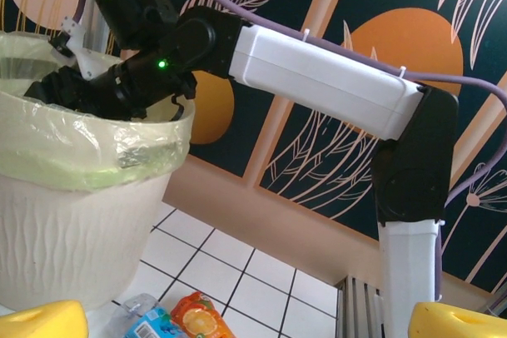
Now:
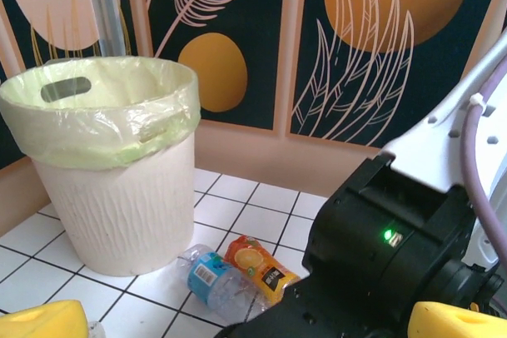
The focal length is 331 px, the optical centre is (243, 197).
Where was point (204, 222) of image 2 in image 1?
[150, 262]
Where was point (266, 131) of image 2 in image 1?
[235, 176]
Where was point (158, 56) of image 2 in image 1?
hidden
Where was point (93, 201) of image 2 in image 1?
[31, 221]
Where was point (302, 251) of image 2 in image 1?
[252, 318]
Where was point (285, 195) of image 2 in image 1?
[240, 248]
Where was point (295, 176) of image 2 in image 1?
[251, 229]
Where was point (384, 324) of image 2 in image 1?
moved
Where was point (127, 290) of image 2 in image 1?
hidden
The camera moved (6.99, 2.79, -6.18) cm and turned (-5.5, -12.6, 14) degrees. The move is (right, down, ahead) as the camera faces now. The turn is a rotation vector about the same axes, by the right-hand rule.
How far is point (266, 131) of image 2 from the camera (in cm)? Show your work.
In image 1: (235, 176)
Lens distortion: small
Without the rotation = (235, 176) rotated by (5.5, 12.6, -14) degrees = (299, 137)
Disparity in x = 299 − 266 = 33 px
Pixels from centre = 299 − 243 = 56 px
Depth = (focal length × move right − pixels from centre × move ahead) / disparity = (331 × 6.99 − 56 × (-6.18)) / 33 = (2313.69 − (-346.08)) / 33 = 2659.77 / 33 = 80.6 cm
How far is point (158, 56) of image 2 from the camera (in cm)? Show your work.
In image 1: hidden, so can't triangulate
Depth by eye ≈ 79.2 cm
